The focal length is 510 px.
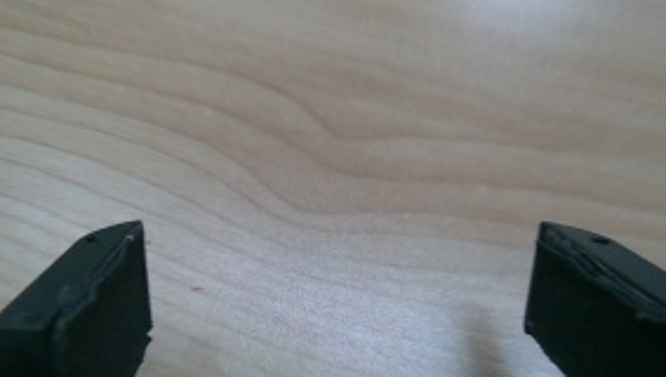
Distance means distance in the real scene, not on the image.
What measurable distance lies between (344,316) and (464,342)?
2.8cm

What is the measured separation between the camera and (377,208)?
135mm

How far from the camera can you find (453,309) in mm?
122

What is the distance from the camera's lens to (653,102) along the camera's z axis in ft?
0.499

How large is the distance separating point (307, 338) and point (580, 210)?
0.252 ft

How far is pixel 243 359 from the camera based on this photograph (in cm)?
11.5

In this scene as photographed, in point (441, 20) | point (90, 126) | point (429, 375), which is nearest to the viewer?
point (429, 375)

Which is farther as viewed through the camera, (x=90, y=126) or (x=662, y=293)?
(x=90, y=126)

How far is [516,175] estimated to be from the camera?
0.140m

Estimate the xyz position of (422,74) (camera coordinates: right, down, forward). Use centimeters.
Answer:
(2.6, -3.4, 15.7)

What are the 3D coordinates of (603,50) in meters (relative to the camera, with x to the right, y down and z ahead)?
(0.080, -0.041, 0.162)

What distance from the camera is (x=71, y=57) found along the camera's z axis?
16.1cm

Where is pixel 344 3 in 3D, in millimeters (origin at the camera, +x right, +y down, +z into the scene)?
(3, -60, 172)

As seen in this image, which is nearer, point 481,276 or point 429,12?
point 481,276

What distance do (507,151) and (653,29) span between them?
0.066 meters

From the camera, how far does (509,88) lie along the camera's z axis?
15.5 cm

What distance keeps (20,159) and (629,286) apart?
0.150 meters

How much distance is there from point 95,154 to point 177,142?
2.4cm

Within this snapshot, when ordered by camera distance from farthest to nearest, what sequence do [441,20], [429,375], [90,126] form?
1. [441,20]
2. [90,126]
3. [429,375]

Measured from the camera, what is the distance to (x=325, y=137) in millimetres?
146

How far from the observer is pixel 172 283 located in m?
0.124

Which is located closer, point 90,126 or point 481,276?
point 481,276

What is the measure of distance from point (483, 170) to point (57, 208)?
11.6cm
